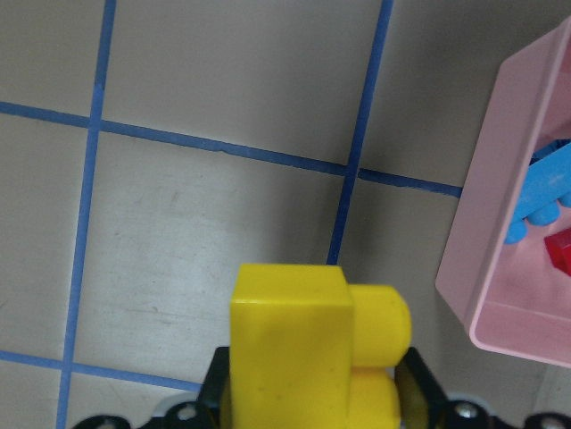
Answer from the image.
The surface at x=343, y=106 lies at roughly 38.0 centimeters from the camera.
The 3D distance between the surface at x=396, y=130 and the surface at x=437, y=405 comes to 30.5 centimeters.
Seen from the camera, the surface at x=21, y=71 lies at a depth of 37.3 centimeters.
